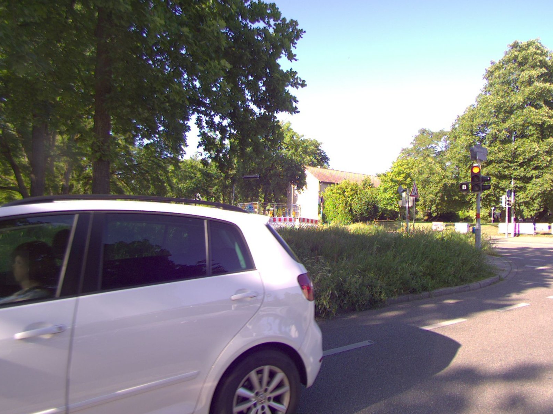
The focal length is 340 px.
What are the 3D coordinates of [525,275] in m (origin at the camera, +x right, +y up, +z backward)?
(6.32, -1.68, -8.53)

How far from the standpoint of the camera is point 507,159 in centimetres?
3038

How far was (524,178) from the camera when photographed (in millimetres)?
31696

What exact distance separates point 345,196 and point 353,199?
2280mm

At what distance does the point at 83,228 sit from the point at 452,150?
34.1 meters

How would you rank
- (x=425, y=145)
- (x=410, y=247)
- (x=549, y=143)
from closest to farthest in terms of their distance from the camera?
1. (x=410, y=247)
2. (x=549, y=143)
3. (x=425, y=145)

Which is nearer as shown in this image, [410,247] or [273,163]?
[410,247]

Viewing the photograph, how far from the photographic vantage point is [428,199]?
109 ft

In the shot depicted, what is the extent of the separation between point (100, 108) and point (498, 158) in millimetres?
32012

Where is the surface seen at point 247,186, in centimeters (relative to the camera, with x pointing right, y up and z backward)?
(-289, 195, -3370)

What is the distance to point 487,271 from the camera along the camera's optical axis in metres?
8.86

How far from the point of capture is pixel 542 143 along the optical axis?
26.7 metres

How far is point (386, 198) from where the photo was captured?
4850 centimetres

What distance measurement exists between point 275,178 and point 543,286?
82.0ft

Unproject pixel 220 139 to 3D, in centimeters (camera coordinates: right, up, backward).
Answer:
(-126, 146, -773)

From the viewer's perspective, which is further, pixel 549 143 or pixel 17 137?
pixel 549 143

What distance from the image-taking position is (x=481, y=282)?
7.77m

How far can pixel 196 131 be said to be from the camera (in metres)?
7.73

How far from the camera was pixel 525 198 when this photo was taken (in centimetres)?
2826

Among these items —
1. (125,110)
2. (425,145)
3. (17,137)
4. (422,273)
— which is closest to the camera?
(125,110)

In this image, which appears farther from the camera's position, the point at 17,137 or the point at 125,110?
the point at 17,137

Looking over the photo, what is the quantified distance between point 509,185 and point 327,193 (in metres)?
23.6

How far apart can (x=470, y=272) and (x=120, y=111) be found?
825cm
